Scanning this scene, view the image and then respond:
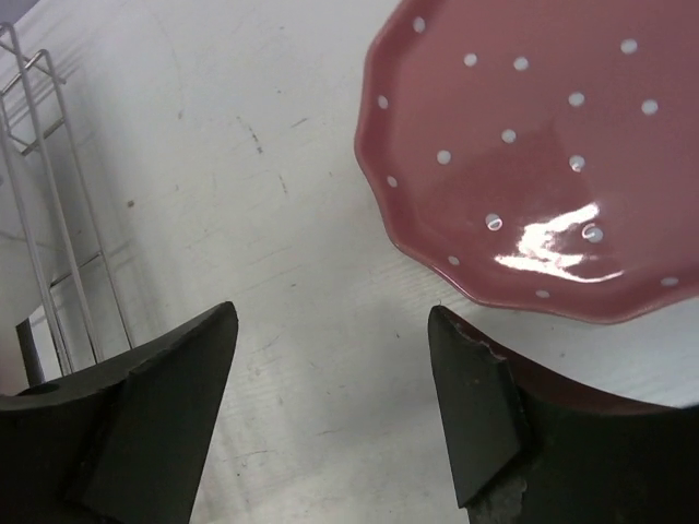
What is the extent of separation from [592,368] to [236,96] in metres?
0.26

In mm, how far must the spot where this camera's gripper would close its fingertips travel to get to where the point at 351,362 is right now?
96

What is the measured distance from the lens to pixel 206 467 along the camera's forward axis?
0.11 m

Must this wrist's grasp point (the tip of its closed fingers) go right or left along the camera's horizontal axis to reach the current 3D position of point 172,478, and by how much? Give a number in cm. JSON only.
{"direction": "left", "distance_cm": 3.2}

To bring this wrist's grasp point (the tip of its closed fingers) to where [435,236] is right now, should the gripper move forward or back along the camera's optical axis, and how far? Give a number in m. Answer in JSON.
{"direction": "forward", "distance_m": 0.065}

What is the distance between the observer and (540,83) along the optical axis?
201mm

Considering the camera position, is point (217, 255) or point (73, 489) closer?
point (73, 489)

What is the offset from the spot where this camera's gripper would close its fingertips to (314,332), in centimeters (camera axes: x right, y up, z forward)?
(-1.4, -2.0, 9.8)

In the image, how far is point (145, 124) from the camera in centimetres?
30.8

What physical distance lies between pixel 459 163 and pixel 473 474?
0.16 metres

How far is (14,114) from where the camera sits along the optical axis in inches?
14.27

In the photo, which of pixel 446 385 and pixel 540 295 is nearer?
pixel 446 385

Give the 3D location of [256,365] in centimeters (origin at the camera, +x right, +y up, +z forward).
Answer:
(-5.7, -5.9, 26.1)

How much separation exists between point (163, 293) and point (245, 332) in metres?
0.07

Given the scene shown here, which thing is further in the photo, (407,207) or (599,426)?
(407,207)

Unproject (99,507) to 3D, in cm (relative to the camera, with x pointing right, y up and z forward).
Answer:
(-4.1, -3.9, 7.0)

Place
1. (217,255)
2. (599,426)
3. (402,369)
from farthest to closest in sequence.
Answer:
(217,255)
(402,369)
(599,426)

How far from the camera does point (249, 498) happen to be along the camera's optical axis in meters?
0.26

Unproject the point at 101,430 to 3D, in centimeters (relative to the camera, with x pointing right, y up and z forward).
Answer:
(-3.9, -2.5, 6.6)

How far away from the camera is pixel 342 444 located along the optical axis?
236 mm

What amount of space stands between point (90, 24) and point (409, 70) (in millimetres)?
281

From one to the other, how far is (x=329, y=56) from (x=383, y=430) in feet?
0.71

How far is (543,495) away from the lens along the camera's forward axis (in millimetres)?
66

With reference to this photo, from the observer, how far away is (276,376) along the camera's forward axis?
0.26m

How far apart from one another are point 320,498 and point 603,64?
0.26m

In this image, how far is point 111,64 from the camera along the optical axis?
0.33 metres

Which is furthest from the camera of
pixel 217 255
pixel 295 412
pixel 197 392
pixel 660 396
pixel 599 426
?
pixel 217 255
